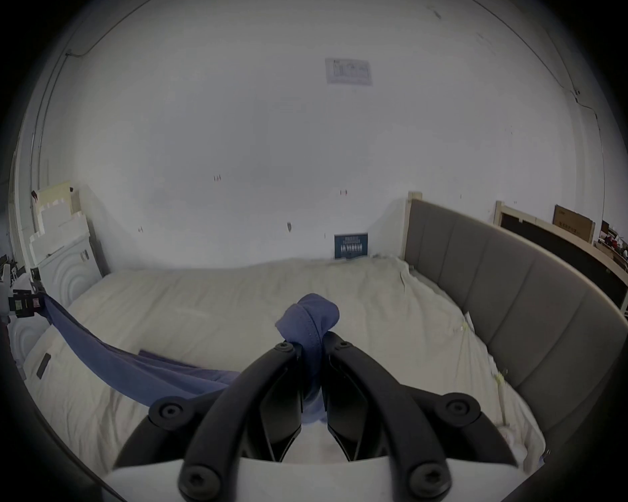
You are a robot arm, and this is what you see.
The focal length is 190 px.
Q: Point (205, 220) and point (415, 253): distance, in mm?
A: 1040 mm
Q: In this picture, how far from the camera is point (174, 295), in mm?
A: 681 mm
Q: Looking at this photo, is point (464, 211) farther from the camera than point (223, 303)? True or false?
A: true
